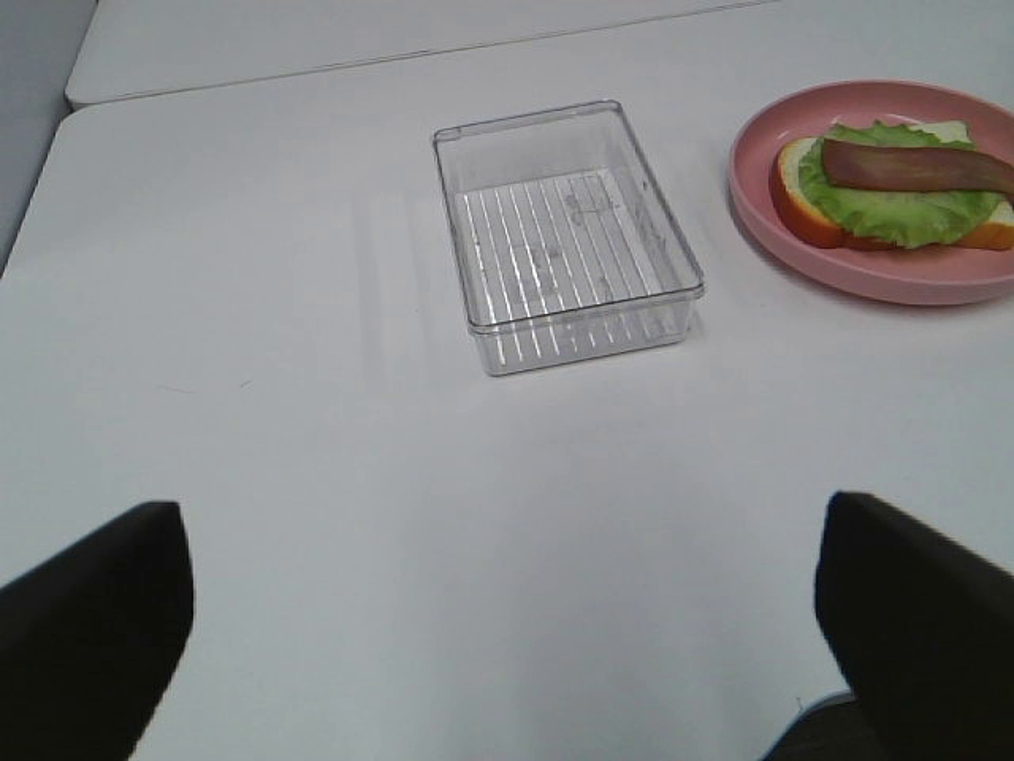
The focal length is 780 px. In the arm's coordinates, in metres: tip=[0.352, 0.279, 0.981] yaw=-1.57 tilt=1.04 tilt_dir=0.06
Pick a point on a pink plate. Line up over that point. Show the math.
Pink plate: pixel (935, 273)
Where the gripper would land: below the picture
Gap right in the picture ~ 0.244 m
Gap up in the picture ~ 0.282 m
Picture right, in the arm's axes = (cos(yaw), sin(yaw)) = (cos(-1.57), sin(-1.57)) = (0.001, -1.000)
Picture up, in the arm's axes = (-sin(yaw), cos(yaw)) = (1.000, 0.001)
Move = gap right * picture right + gap up * picture up = 0.244 * (0.001, -1.000) + 0.282 * (1.000, 0.001) = (0.282, -0.244) m
Goal = tip + move = (0.352, 0.279) + (0.282, -0.244) = (0.634, 0.035) m
Distance to move = sqrt(0.282**2 + (-0.244)**2) = 0.373 m
Lined up already (within 0.02 m)? 0.373 >= 0.02, so no
